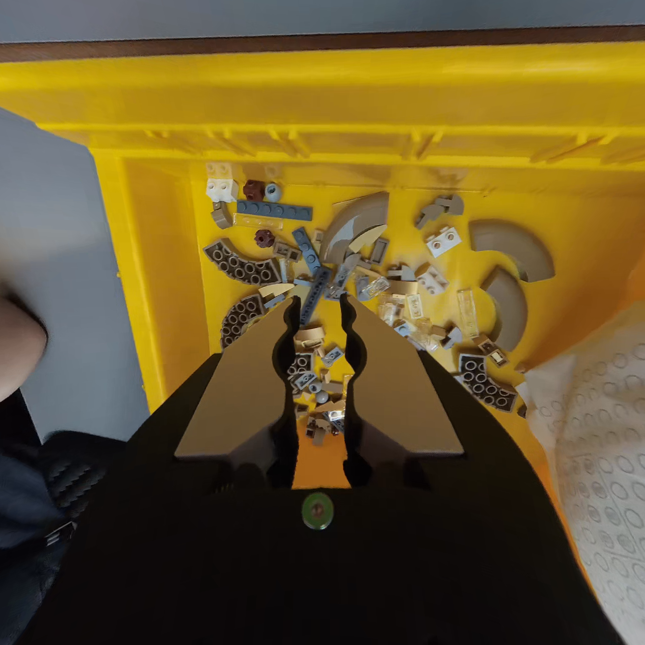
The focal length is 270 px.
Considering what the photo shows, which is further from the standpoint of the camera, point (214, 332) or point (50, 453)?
point (50, 453)

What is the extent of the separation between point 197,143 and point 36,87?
0.045m

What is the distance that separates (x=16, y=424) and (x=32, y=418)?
0.056 metres

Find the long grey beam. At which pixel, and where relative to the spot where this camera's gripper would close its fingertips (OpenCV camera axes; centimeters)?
(315, 296), offset (-0.3, -0.4, 2.3)

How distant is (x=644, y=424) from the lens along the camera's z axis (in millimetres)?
97

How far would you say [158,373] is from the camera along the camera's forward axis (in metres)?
0.169

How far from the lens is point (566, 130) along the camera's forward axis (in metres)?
0.077

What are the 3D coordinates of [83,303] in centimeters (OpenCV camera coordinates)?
(-19.5, -1.5, 22.1)

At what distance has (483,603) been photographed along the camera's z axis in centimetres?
4.0

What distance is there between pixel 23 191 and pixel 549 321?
0.366 metres

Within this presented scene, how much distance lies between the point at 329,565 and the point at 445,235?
152 millimetres

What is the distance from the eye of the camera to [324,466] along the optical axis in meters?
0.195

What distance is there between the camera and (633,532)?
10.3 centimetres

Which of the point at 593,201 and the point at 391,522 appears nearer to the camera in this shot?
the point at 391,522

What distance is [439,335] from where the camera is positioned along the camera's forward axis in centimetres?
17.4

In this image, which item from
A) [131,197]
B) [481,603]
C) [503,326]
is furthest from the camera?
[503,326]

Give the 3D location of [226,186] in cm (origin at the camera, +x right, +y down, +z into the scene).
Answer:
(-5.6, -8.0, 16.0)

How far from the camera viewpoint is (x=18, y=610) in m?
0.280

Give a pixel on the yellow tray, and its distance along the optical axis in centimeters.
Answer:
[314, 104], 7.5 centimeters
